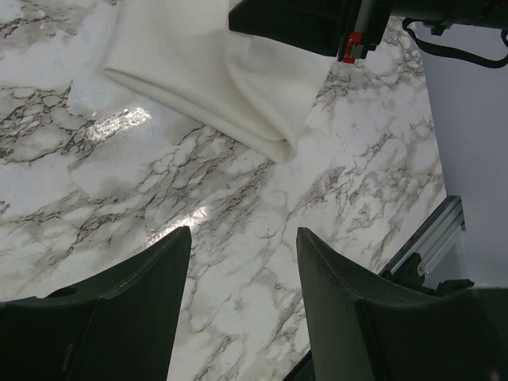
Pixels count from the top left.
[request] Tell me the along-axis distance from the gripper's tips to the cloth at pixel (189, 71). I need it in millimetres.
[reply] 218
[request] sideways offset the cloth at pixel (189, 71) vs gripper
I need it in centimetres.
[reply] 6.2 to the left
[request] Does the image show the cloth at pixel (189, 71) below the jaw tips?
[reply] no
